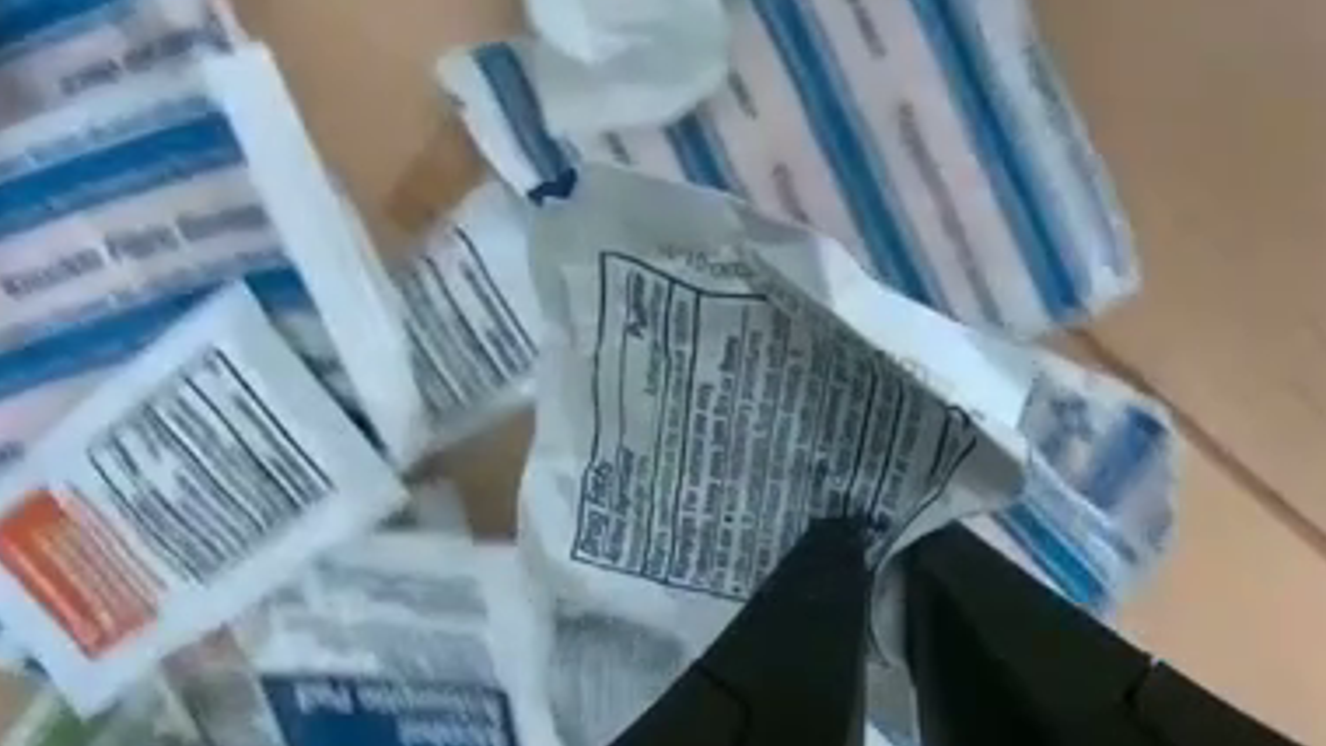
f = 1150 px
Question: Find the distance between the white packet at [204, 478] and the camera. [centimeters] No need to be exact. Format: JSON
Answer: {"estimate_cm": 15}

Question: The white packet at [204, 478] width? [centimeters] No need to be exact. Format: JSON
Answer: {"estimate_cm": 3}

